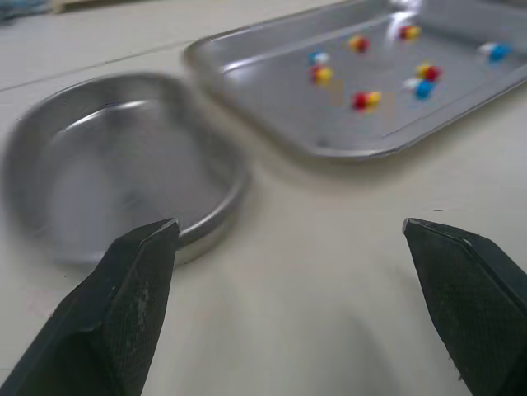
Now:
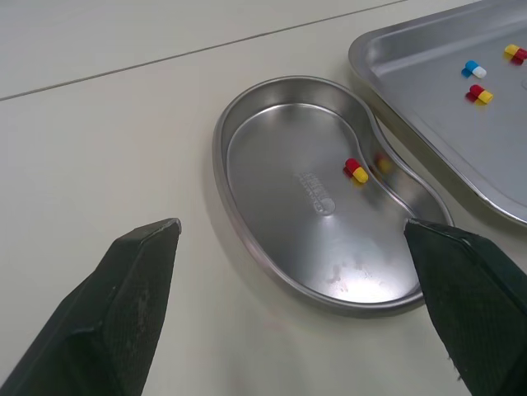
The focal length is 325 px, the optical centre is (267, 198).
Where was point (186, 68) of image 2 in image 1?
[25, 92]
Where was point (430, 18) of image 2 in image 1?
[272, 22]
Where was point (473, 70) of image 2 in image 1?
[317, 56]
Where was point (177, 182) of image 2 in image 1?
out of view
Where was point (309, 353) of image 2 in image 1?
hidden
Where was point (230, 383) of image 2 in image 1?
out of view
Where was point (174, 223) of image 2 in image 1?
on the gripper
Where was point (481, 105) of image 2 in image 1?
[322, 82]
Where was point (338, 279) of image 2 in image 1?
hidden
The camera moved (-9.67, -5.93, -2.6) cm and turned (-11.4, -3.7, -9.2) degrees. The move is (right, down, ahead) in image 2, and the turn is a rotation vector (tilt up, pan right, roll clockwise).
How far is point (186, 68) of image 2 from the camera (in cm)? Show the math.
Match in image 1: (25, 92)
Lens distortion: small
Corrected for the turn = (25, 92) rotated by (11.4, 3.7, 9.2) degrees = (60, -18)
Disparity in x = 60 - 186 = -126 px
Pixels from centre = 60 - 267 = -207 px
Depth = (focal length * move right - pixels from centre * move ahead) / disparity = (325 * (-9.67) - (-207) * (-2.6)) / (-126) = (-3142.75 - 538.2) / (-126) = -3680.95 / (-126) = 29.2 cm
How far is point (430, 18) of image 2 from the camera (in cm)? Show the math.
Match in image 1: (272, 22)
Lens distortion: small
Corrected for the turn = (272, 22) rotated by (11.4, 3.7, 9.2) degrees = (333, -69)
Disparity in x = 333 - 430 = -97 px
Pixels from centre = 333 - 267 = 66 px
Depth = (focal length * move right - pixels from centre * move ahead) / disparity = (325 * (-9.67) - 66 * (-2.6)) / (-97) = (-3142.75 - (-171.6)) / (-97) = -2971.15 / (-97) = 30.6 cm
